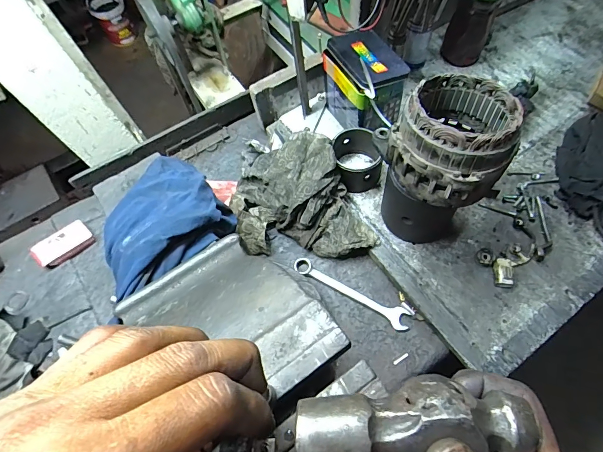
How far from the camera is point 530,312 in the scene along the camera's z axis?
0.486 metres

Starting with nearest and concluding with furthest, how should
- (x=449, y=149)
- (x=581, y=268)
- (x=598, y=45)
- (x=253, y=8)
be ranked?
(x=449, y=149)
(x=581, y=268)
(x=598, y=45)
(x=253, y=8)

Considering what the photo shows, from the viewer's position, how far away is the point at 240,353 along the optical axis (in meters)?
0.161

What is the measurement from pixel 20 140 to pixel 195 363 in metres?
2.268

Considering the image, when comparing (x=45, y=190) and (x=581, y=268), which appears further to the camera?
(x=45, y=190)

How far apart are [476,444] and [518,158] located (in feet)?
1.989

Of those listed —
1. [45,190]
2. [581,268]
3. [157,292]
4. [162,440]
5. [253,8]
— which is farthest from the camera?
[253,8]

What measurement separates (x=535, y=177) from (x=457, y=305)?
0.910 feet

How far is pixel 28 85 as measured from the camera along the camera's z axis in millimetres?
618

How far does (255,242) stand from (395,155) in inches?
11.18

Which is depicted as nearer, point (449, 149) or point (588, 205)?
point (449, 149)

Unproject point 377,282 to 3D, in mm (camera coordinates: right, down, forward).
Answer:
(125, 92, 567)

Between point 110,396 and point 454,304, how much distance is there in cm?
48.3

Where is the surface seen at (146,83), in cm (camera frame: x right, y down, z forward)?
(-98.0, -91.5, 236.5)

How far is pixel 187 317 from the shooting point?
320 mm

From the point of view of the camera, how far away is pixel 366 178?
0.573 m

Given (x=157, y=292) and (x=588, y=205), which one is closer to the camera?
(x=157, y=292)

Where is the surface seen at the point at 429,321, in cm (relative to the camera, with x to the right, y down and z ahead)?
(19.2, 14.2, 50.7)

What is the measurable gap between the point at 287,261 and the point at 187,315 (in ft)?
0.941

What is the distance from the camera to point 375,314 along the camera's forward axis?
0.542 metres

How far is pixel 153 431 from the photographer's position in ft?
0.375

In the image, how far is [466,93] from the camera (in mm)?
399

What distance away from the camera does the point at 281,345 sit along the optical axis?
27.2 centimetres
